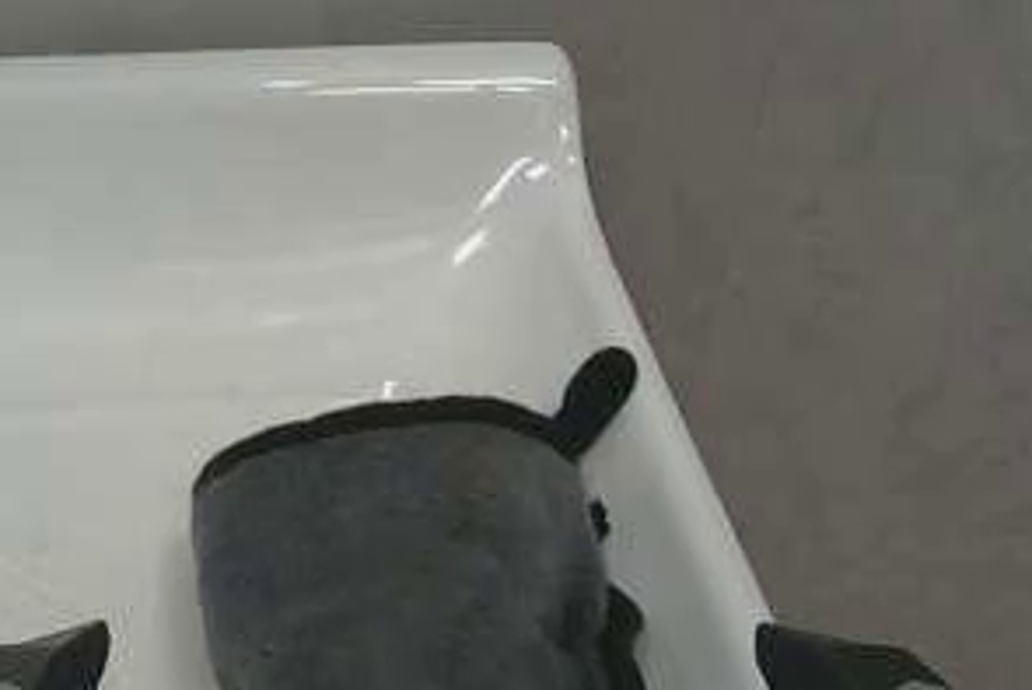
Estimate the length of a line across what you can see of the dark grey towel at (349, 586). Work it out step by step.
Actual size ~ 8.9 cm
Edges: (200, 601), (607, 562)
Size in pixels = sqrt((607 - 200)**2 + (601 - 562)**2) = 409 px
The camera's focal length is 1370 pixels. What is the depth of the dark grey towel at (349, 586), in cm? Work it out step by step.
Depth = focal length * actual size / size in pixels = 1370 * 8.9 / 409 = 29.8 cm
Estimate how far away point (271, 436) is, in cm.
31.6
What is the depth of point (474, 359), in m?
0.394
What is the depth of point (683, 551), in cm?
30.8
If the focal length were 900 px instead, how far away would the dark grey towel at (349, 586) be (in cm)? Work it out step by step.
Depth = focal length * actual size / size in pixels = 900 * 8.9 / 409 = 19.6 cm
